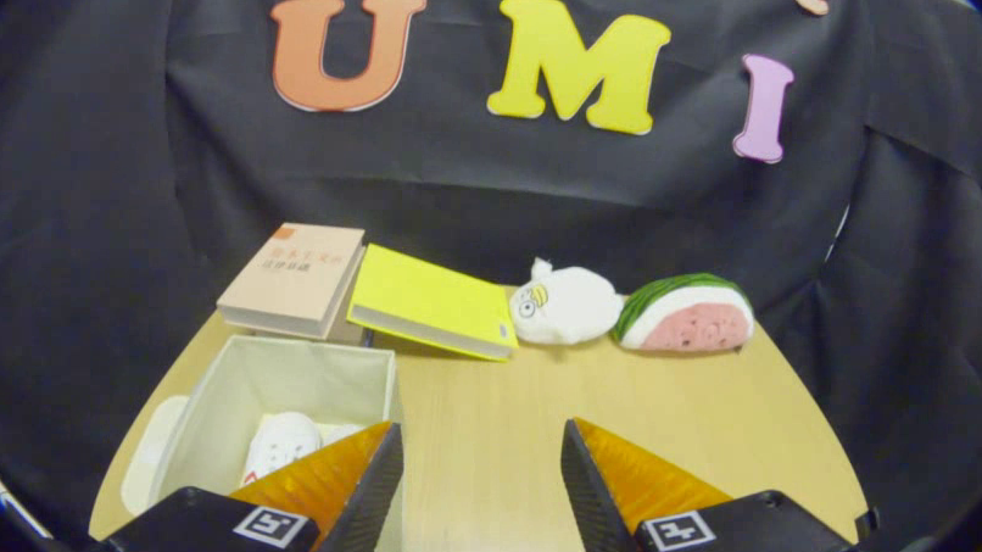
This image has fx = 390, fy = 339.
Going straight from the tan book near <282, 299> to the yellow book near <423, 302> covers 8.0 in.
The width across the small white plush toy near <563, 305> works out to 7.1 in.
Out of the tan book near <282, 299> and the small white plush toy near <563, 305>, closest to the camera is the tan book.
